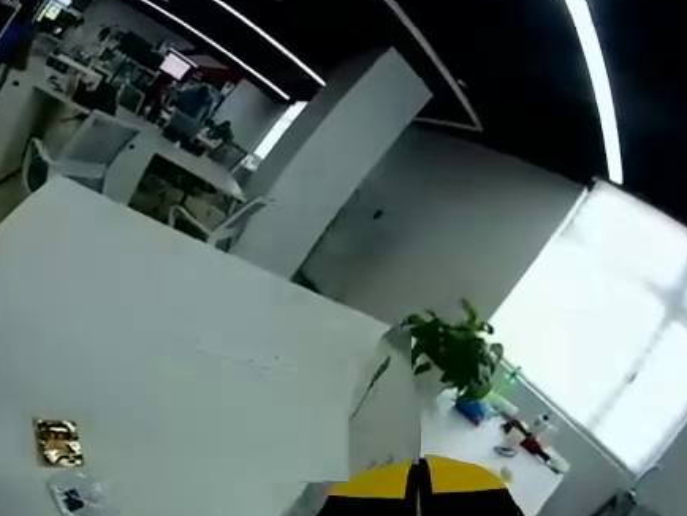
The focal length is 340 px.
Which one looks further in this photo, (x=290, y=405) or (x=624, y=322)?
(x=624, y=322)

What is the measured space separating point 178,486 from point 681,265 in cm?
292.7

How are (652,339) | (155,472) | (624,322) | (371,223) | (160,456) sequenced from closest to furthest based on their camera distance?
(155,472) < (160,456) < (652,339) < (624,322) < (371,223)

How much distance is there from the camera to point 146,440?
33.2 centimetres

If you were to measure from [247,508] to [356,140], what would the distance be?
9.939 ft

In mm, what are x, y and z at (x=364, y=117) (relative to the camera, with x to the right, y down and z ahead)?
(152, -1302, 2915)

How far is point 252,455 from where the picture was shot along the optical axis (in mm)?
429

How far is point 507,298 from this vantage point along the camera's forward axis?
2436 millimetres

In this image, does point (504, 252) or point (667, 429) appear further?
point (504, 252)

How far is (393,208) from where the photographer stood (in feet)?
12.008

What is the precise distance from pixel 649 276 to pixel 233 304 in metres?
2.643

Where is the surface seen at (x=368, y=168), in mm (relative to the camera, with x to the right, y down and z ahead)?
(217, -877, 3195)

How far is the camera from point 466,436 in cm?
95.0

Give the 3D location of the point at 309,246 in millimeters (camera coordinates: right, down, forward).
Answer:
(-339, -121, 3317)

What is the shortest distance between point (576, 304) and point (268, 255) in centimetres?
272.4

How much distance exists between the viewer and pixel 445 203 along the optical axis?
321.8 cm

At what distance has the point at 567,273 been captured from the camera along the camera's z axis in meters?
2.189

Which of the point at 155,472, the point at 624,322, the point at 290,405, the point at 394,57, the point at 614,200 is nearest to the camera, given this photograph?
the point at 155,472

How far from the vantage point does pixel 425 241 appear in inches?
126.10

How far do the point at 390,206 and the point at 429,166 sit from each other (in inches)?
24.98

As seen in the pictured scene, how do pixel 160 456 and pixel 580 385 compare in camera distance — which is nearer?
pixel 160 456

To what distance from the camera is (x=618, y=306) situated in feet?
5.905

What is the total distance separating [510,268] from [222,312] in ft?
7.885
